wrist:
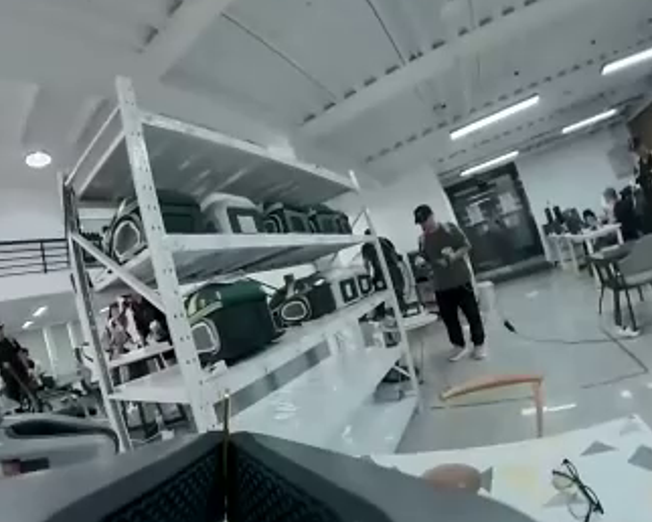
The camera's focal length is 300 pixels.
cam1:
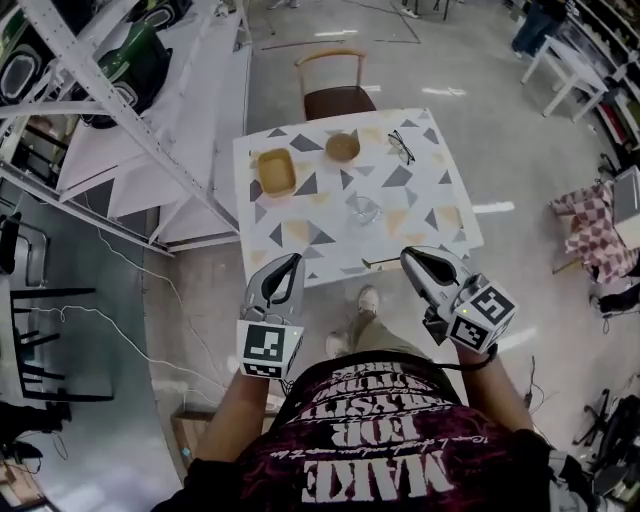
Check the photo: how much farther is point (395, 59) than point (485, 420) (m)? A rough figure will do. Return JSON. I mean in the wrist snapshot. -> {"result_m": 0.7}
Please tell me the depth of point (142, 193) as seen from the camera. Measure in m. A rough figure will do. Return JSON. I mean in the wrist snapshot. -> {"result_m": 0.7}
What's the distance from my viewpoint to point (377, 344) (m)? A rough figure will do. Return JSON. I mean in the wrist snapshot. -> {"result_m": 2.0}
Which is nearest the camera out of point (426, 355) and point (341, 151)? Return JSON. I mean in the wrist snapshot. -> {"result": "point (426, 355)"}
